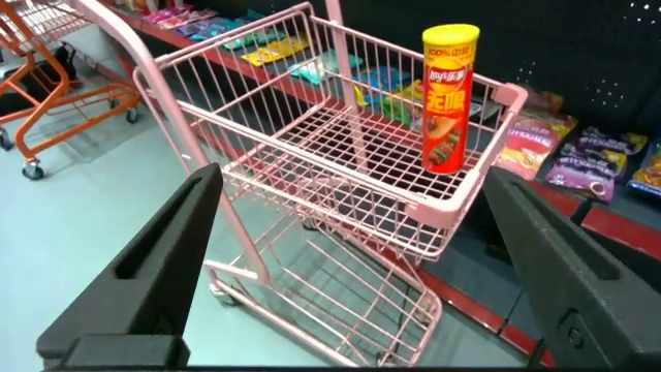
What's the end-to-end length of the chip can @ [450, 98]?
20.9 centimeters
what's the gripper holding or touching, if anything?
nothing, as far as i can see
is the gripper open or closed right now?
it's wide open
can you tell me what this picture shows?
a pink shopping cart with a red and yellow lay's can in its top basket stands beside shelves of colorful snack bags, with an orange cart off to the left and two dark gripper fingers in the foreground.
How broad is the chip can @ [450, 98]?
6.1 centimeters
